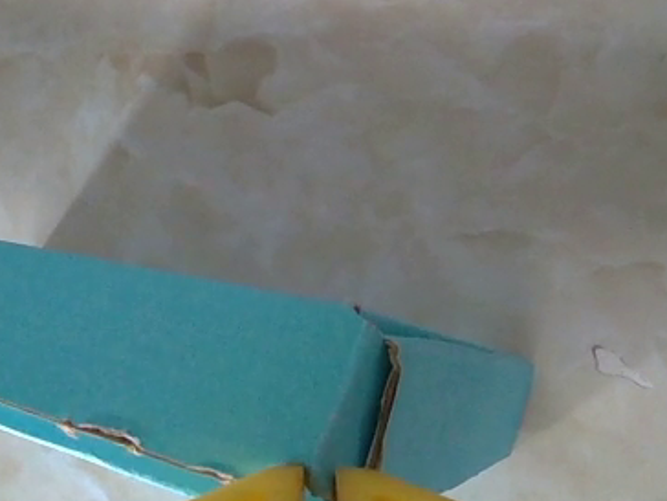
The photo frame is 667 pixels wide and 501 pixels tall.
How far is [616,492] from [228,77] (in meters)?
0.185

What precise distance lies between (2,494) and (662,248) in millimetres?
266

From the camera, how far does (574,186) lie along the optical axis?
0.692 ft

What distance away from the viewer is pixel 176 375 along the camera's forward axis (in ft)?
0.345

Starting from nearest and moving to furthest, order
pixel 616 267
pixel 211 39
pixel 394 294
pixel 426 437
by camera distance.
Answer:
pixel 426 437 → pixel 616 267 → pixel 394 294 → pixel 211 39

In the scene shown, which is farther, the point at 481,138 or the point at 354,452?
the point at 481,138

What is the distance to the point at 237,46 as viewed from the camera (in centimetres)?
26.0

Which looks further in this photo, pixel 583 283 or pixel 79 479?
pixel 79 479

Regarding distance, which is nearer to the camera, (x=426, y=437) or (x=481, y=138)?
(x=426, y=437)

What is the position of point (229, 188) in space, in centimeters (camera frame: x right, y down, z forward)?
(-3.7, -2.3, 25.8)

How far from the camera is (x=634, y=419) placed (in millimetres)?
202

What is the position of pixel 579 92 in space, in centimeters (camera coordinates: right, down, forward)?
(7.2, -4.6, 21.1)

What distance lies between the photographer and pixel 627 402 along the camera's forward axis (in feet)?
0.664

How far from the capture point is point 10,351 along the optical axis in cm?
11.4

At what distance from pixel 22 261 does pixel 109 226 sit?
0.154m

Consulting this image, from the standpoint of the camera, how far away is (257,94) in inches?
10.07

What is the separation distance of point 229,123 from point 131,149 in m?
0.045

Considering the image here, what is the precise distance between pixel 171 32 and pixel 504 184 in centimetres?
14.1

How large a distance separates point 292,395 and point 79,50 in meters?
0.238

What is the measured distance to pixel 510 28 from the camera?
0.723 ft

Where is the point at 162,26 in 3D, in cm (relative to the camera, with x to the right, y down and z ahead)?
(-6.6, -8.6, 27.4)

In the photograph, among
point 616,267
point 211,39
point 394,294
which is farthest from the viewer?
point 211,39

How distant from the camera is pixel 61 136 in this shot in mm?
293
